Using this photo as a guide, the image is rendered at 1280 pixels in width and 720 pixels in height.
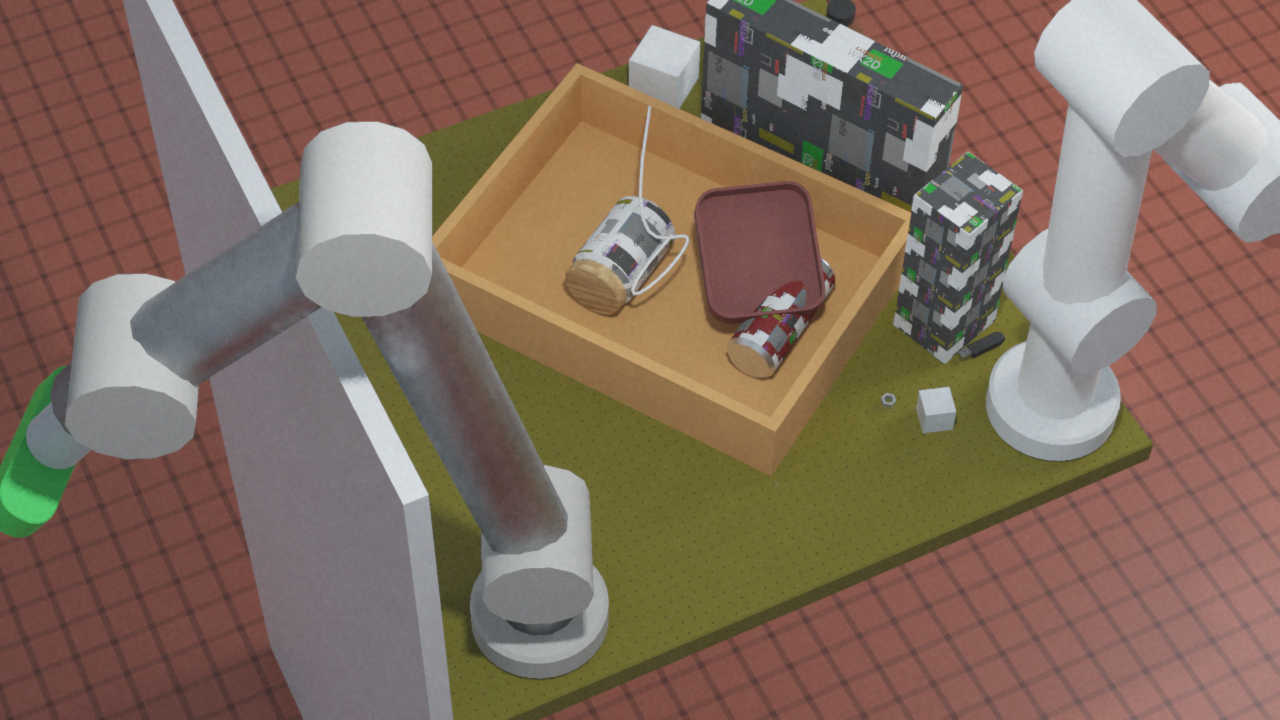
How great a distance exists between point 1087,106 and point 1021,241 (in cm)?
172.1

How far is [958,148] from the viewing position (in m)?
3.725

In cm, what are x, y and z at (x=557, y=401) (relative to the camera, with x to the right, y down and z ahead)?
(-8.0, 4.0, 233.5)

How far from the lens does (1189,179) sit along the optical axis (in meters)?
2.115

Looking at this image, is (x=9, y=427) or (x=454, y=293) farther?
(x=9, y=427)

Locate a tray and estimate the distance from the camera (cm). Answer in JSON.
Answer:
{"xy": [757, 248], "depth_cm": 236.2}

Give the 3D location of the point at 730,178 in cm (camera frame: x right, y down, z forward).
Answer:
(9.3, -18.7, 247.9)

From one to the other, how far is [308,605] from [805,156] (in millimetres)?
721

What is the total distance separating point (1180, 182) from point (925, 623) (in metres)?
0.897

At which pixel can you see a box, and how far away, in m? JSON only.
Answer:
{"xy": [827, 97], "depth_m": 2.373}

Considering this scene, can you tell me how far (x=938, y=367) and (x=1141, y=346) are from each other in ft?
4.005

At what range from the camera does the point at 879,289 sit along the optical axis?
235.1 centimetres

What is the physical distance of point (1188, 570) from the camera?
327.9 cm

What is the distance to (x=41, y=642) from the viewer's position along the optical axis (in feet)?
10.478

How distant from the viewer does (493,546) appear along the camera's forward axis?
203.7 cm

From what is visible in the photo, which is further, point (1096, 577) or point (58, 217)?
point (58, 217)

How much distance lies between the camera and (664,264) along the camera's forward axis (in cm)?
243.2

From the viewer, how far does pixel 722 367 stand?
7.733 ft

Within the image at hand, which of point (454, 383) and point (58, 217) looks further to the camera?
point (58, 217)
